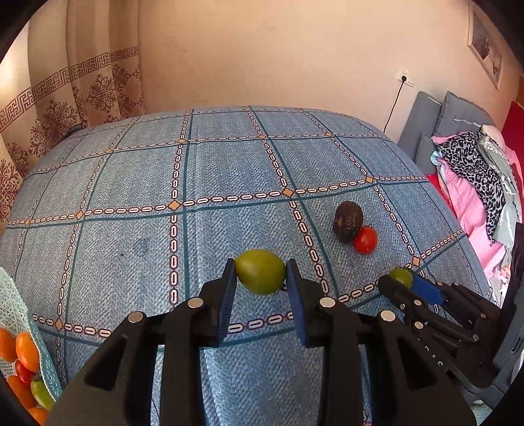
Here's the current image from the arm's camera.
Is the yellow-green tomato located at column 260, row 271's width bigger than 1 cm? Answer: Yep.
Report the depth value at the avocado located at column 348, row 221. Answer: About 17.5 cm.
Depth to the yellow-green tomato located at column 260, row 271, please. Answer: About 10.6 cm.
